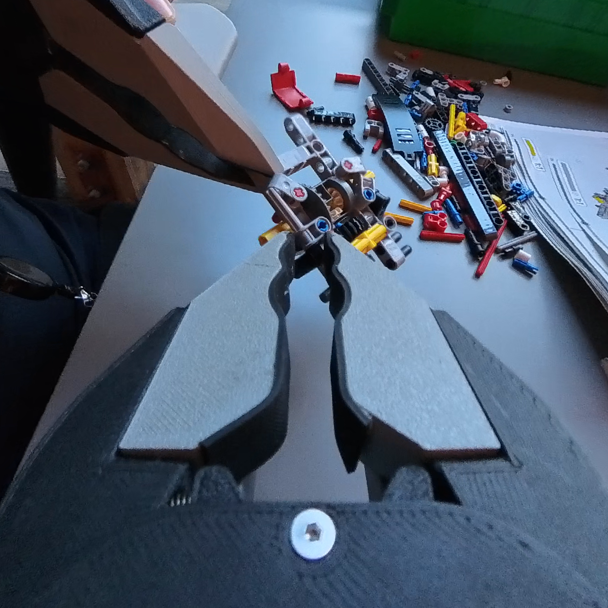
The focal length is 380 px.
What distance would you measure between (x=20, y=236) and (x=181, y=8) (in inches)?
6.90

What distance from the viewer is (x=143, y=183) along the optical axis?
113.6cm

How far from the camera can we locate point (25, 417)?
0.679 feet

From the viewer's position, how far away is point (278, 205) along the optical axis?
149mm

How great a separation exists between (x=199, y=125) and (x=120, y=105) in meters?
0.04

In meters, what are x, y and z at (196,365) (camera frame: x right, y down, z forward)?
(-0.022, 0.012, 0.081)

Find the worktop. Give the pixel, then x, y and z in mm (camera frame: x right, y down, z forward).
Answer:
(150, 263), at (-89, -25, 220)

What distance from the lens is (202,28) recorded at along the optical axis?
146mm

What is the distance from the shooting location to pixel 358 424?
2.82 inches

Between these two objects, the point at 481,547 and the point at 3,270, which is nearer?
the point at 481,547

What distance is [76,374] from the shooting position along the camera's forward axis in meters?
0.18

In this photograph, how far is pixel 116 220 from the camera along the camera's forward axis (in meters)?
0.36

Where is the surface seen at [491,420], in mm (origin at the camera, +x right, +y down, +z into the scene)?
(34, 21, 71)

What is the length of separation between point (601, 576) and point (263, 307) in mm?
75

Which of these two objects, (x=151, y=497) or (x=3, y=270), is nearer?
(x=151, y=497)

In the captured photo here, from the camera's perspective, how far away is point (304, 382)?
0.20 m

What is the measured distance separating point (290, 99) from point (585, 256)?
257 mm
